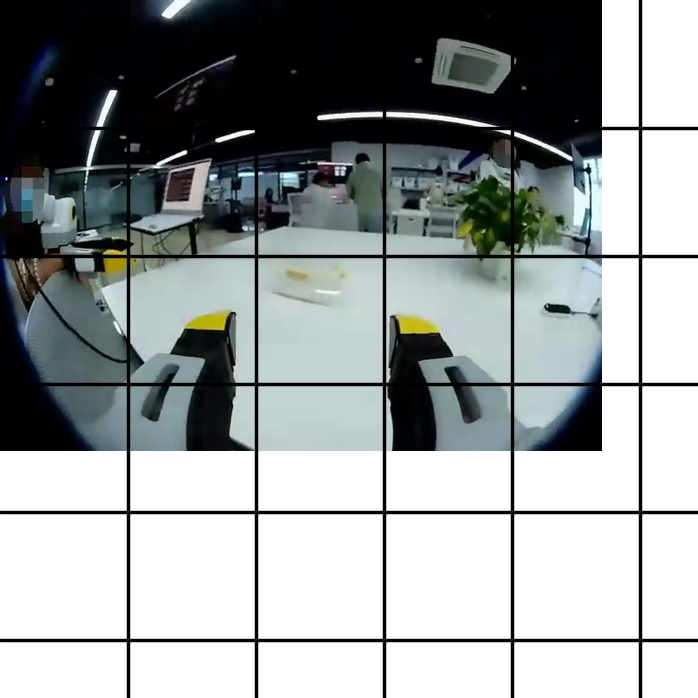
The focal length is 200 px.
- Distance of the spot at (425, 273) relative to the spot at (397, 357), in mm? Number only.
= 579
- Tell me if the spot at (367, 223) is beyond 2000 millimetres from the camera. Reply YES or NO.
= YES.
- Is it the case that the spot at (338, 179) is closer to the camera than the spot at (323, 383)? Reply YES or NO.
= NO.
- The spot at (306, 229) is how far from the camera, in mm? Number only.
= 1347
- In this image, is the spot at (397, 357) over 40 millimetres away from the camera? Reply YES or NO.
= YES.
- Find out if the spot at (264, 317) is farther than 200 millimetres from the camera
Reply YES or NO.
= YES.
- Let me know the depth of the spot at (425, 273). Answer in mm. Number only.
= 539
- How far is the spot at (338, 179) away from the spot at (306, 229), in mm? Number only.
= 2434
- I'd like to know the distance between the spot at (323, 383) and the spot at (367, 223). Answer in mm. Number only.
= 2617
